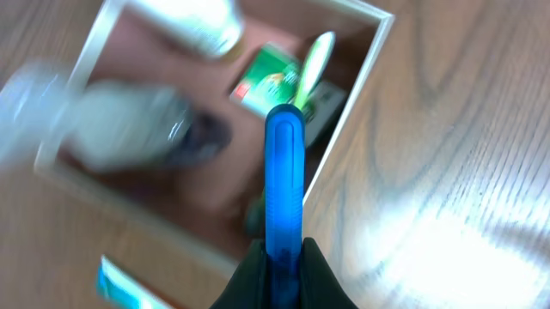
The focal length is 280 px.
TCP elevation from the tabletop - 17 cm
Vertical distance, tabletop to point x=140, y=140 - 11 cm
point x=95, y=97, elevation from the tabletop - 12 cm
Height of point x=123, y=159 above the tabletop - 11 cm
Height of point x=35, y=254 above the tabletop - 0 cm
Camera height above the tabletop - 27 cm
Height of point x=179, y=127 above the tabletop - 9 cm
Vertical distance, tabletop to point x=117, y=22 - 8 cm
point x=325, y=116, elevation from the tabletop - 3 cm
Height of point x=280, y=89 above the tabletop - 3 cm
